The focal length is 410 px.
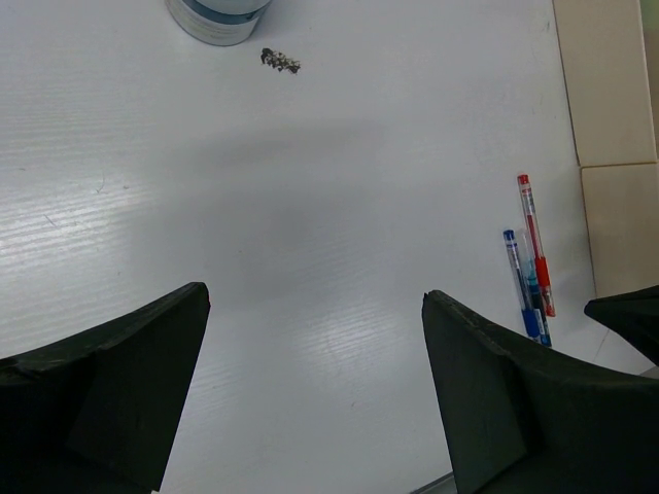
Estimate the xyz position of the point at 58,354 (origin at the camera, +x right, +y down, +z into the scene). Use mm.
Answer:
(-55, 21, 82)

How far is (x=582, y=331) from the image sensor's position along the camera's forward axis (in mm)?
436

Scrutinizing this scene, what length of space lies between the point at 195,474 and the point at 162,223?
185 millimetres

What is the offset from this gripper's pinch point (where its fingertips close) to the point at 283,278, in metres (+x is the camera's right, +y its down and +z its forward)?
(-0.028, 0.004, 0.152)

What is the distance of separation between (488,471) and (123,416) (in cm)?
8.2

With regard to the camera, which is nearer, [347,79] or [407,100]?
[347,79]

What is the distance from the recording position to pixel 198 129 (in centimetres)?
26.7

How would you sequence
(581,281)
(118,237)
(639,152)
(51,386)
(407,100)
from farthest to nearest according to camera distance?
(581,281), (639,152), (407,100), (118,237), (51,386)

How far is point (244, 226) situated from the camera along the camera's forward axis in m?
0.286

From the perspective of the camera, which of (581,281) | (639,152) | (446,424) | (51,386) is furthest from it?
(581,281)

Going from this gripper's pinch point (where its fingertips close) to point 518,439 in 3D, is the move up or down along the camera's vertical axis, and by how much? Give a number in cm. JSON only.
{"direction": "down", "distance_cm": 1.8}

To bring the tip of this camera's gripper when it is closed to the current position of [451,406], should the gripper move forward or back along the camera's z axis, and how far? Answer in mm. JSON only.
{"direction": "back", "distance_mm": 37}

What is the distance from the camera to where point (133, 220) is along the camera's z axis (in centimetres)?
25.9

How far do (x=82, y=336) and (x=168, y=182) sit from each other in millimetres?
188

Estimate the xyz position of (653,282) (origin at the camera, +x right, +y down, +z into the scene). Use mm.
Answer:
(304, 30, 375)

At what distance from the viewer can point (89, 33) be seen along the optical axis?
0.239m

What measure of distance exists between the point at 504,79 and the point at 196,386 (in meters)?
0.360

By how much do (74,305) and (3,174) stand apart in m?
0.086

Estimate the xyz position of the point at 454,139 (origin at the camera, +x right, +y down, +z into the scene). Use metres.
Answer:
(0.107, -0.095, 0.344)

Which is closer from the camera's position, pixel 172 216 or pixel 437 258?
pixel 172 216

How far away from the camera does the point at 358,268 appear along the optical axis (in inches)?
12.76

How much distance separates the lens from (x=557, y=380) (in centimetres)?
6.5

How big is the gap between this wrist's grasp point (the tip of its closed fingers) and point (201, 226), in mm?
153

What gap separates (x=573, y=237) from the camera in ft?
1.354

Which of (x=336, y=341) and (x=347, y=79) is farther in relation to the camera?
(x=336, y=341)

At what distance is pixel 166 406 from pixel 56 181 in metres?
0.193

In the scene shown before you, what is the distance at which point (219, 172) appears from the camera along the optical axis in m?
0.276
